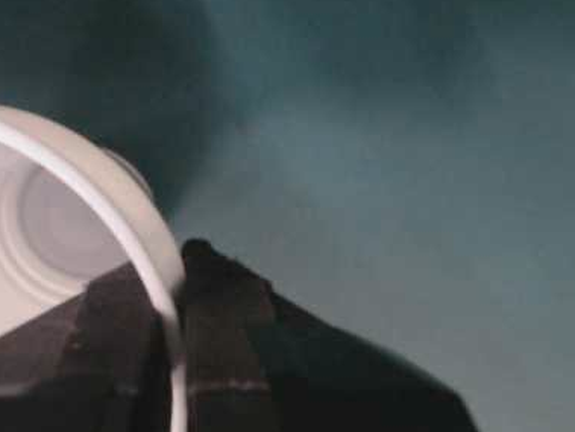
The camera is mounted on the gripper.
Q1. In terms of depth, which comes first from the camera: the spot at column 524, row 78 or the spot at column 248, row 306? Return JSON.
A1. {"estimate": "spot at column 248, row 306"}

Q2. What's the depth of the spot at column 72, row 209 in this frame in centimetres? Return JSON.
A2. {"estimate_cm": 16.7}

Q3. Measure how far the spot at column 56, row 20 and the spot at column 524, row 78 are from each other. Measure in centimetres. Return JSON.
A3. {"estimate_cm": 9.0}

Q4. For this image, determine the depth of the spot at column 56, row 20. Measure in centimetres. Return JSON.
A4. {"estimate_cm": 18.6}

Q5. Find the distance between the spot at column 248, row 306 and the spot at column 70, row 219. Measure in centimetres. Return JSON.
A5. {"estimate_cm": 7.8}

Q6. What is the distance between the camera and the spot at column 70, row 219 in centimetres? Return JSON.
A6. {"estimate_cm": 16.7}

Q7. Would you say the spot at column 425, row 161 sits under 8 cm away from the camera? Return JSON.
A7. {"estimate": false}

Q8. How much distance separates the camera from the spot at column 170, row 106 in centimetres? Return JSON.
A8. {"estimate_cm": 18.9}

